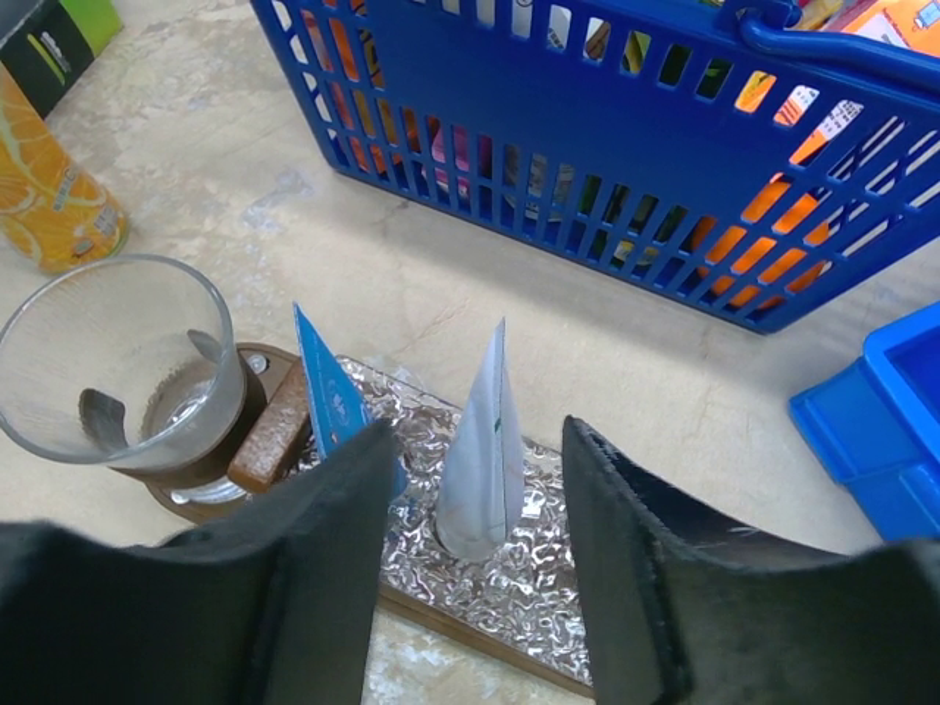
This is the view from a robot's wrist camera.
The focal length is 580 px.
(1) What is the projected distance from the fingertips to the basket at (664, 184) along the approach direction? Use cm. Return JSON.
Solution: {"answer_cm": 16.6}
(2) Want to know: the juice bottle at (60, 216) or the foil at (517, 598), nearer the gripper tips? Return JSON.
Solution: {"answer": "foil"}
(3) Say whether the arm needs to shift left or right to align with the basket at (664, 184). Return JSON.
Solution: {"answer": "right"}
